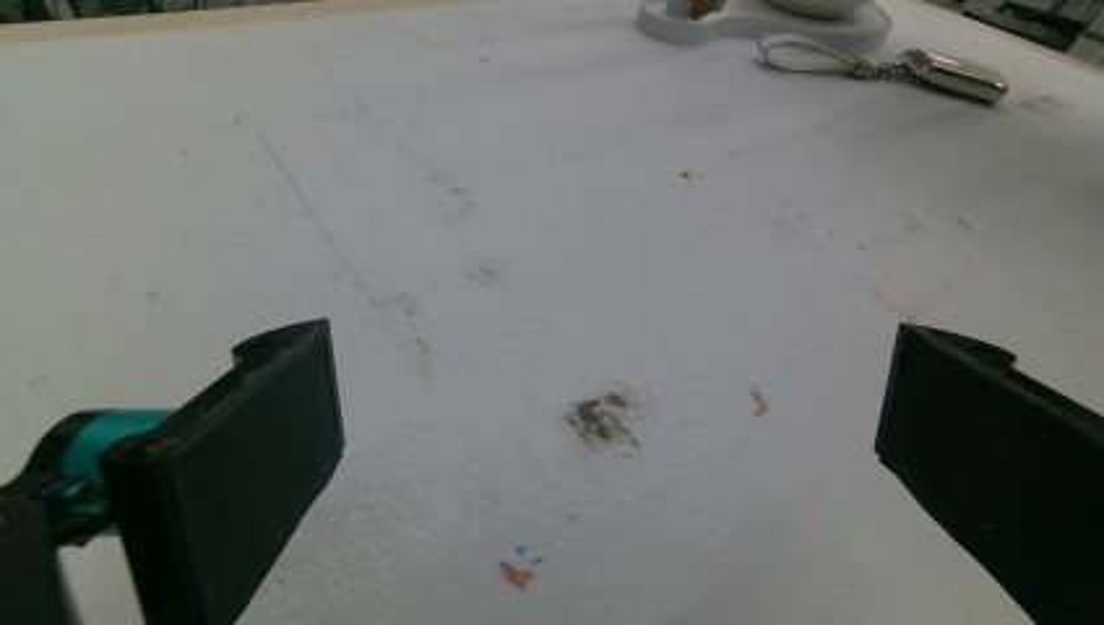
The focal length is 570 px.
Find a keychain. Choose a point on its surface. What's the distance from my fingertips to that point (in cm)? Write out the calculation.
Where the fingertips would meet: at (603, 344), depth ≈ 11.2 cm
Keychain: at (959, 76), depth ≈ 40.5 cm
Ahead = object depth − fingertip depth = 40.5 − 11.2 = 29.3 cm
Right of the fingertips ≈ 28.6 cm
Down from the fingertips ≈ -17.6 cm
Straight-line distance = √(ahead² + right² + down²) = √(29.3² + 28.6² + (-17.6)²) = 44.6 cm
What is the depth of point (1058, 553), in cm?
6.6
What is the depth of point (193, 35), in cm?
32.6
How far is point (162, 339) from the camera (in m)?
0.175
